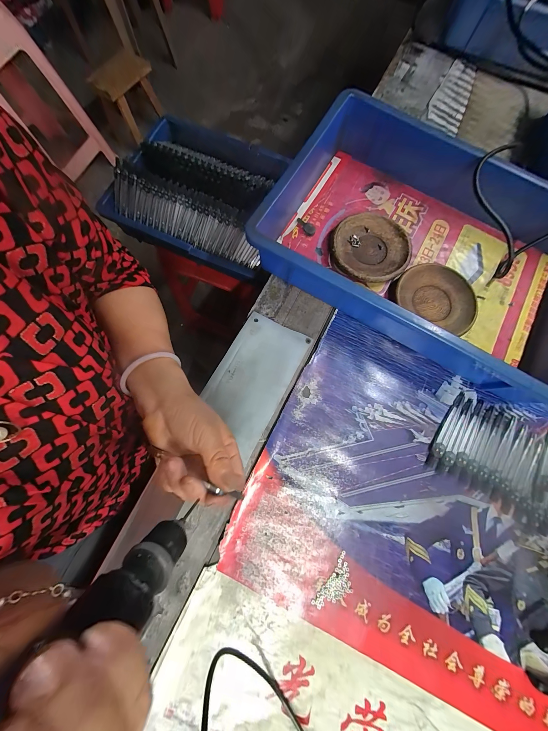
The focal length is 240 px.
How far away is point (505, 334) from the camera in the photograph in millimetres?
355

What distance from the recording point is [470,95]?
1.530 feet

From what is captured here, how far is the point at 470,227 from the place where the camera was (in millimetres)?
390

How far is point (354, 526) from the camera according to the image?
297 millimetres

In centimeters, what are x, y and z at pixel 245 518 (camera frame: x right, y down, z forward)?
(-3.4, 18.3, 29.3)

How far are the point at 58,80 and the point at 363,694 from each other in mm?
1683

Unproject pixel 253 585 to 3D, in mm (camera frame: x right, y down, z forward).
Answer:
(-23, 250, 278)

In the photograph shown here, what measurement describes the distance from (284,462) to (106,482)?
0.197m

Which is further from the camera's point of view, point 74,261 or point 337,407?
point 337,407

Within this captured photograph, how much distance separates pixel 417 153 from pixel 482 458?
441mm

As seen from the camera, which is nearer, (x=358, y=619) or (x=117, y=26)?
(x=358, y=619)

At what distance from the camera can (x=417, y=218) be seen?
15.33 inches

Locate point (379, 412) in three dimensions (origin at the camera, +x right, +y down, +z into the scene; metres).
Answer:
(0.142, 0.063, 0.329)

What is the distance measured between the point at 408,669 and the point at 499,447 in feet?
0.896

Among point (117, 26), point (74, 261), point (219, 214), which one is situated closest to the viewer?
point (74, 261)

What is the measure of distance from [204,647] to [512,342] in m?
0.543

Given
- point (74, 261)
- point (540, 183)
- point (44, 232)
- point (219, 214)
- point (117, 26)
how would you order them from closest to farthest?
point (44, 232), point (74, 261), point (540, 183), point (219, 214), point (117, 26)

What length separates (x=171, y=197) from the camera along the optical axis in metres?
0.474

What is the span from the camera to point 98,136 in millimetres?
1017

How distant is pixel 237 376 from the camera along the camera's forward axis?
32.2 centimetres

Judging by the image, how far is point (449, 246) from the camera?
1.250 ft

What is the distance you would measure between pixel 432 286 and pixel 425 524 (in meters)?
0.319

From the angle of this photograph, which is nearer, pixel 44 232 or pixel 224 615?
pixel 44 232
